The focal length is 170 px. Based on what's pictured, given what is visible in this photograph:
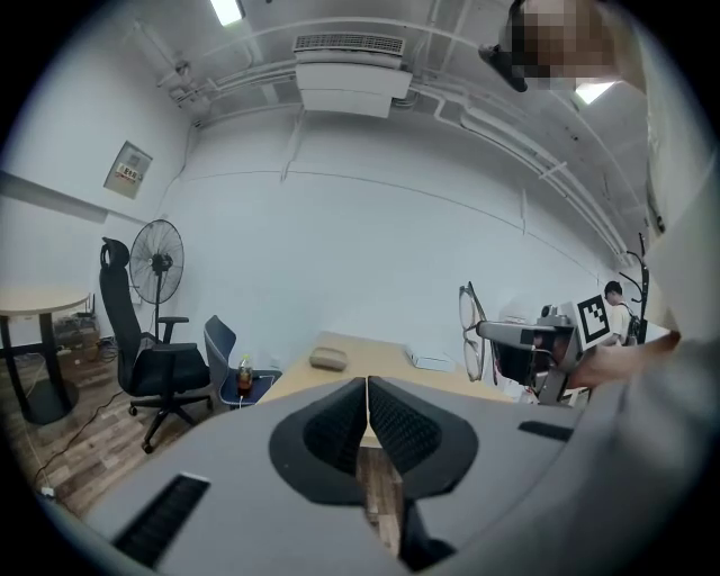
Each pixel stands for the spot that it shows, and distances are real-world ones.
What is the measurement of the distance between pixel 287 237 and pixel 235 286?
2.116 ft

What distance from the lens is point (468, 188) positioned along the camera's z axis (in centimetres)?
139.3

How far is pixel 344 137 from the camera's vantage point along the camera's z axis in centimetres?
138.1

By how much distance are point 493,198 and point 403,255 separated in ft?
4.07

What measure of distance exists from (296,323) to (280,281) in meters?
0.37

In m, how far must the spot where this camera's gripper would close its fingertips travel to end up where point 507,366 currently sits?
0.24

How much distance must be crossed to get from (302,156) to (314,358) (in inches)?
69.65

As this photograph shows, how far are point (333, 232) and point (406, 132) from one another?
1394 mm

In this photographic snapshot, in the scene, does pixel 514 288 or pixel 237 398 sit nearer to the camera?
pixel 237 398

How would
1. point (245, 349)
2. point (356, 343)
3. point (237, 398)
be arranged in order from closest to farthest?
point (237, 398), point (356, 343), point (245, 349)

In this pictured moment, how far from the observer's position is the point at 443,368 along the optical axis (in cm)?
83.5

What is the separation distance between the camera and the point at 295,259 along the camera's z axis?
1.34 metres

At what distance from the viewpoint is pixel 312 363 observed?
0.69 m

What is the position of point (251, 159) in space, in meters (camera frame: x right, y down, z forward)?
(-1.150, -1.349, 1.333)

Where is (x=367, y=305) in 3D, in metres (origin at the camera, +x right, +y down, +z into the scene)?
(0.044, 0.138, 1.341)

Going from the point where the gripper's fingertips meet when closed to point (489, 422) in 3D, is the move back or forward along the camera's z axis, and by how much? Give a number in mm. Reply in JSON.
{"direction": "back", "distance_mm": 62}

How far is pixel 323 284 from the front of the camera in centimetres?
133.9

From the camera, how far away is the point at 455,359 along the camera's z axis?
134.5cm

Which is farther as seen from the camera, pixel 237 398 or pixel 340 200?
pixel 340 200

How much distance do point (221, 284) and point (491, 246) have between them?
101.23 inches

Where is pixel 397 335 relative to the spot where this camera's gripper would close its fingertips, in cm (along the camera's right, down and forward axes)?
(28.5, 33.6, 122.9)

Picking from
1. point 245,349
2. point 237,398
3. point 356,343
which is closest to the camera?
point 237,398

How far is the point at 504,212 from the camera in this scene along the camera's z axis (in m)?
1.40

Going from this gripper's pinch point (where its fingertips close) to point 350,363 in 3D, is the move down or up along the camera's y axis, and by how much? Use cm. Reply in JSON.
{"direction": "down", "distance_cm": 32.9}

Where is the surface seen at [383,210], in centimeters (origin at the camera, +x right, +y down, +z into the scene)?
(18.1, -65.8, 136.5)

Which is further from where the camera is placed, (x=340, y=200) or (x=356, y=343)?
(x=340, y=200)

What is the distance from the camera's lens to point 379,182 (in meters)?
1.37
